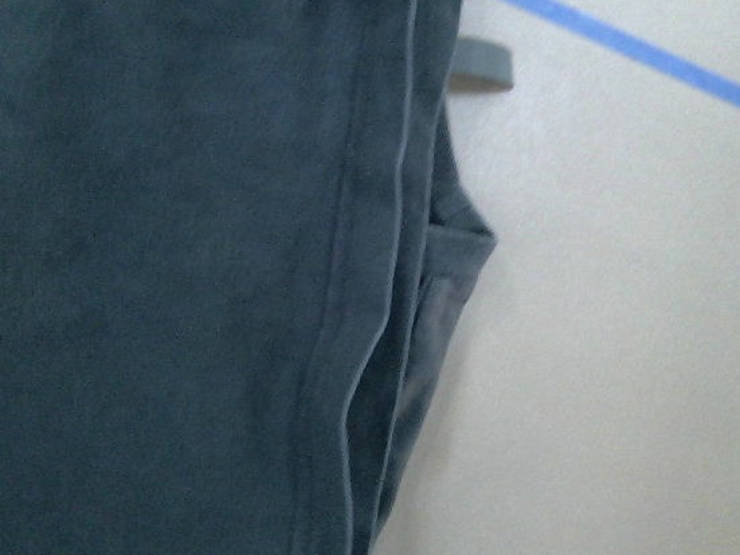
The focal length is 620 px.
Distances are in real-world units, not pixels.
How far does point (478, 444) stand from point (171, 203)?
5.29 inches

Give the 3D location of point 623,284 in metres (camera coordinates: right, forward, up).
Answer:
(0.099, 0.244, -0.003)

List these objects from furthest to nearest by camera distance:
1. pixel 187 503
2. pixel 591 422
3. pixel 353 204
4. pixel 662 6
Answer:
1. pixel 662 6
2. pixel 591 422
3. pixel 353 204
4. pixel 187 503

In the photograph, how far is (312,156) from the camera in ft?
0.69

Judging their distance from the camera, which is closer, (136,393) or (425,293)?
(136,393)

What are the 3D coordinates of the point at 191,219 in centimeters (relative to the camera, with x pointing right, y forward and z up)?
(-5.8, 20.1, 1.9)

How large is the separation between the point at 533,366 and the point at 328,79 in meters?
0.13

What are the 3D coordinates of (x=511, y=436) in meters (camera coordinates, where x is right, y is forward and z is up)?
(0.051, 0.225, -0.057)

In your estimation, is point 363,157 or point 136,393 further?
point 363,157

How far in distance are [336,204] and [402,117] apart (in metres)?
0.04

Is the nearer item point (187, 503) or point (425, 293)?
point (187, 503)

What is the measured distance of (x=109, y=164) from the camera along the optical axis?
19.8 cm

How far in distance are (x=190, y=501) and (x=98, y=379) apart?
4.6 cm

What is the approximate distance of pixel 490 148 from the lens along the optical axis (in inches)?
9.46

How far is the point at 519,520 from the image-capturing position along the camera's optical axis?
22.1 cm

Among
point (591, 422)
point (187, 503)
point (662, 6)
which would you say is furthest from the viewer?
point (662, 6)

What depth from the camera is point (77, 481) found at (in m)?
0.18

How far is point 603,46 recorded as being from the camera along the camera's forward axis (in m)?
0.26

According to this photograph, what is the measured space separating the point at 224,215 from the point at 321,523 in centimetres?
10.3

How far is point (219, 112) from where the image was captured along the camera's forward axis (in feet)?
0.68

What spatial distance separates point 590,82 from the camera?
0.25 metres

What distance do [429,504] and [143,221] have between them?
135 mm

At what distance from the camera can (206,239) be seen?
201 millimetres
